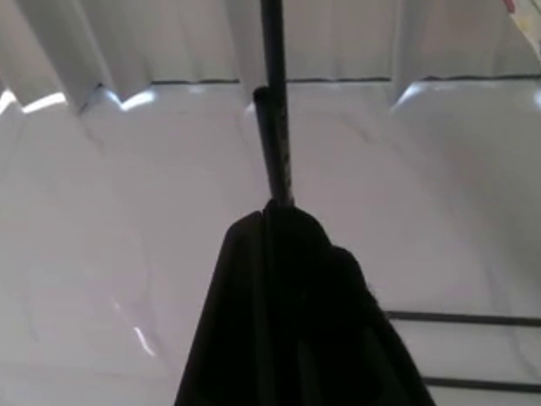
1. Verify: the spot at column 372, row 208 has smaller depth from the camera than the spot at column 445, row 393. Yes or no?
No
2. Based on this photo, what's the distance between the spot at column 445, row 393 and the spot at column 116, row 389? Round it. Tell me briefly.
Straight line: 2 feet.
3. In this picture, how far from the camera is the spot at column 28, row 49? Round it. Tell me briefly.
It's 5 feet away.
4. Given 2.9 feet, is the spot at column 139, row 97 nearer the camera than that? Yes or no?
No
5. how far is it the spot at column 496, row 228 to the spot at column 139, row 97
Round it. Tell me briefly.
Close to 3 feet.
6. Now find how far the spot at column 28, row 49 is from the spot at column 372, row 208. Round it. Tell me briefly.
It's about 3 feet.
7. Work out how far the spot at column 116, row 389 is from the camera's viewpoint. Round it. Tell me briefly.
4 feet.
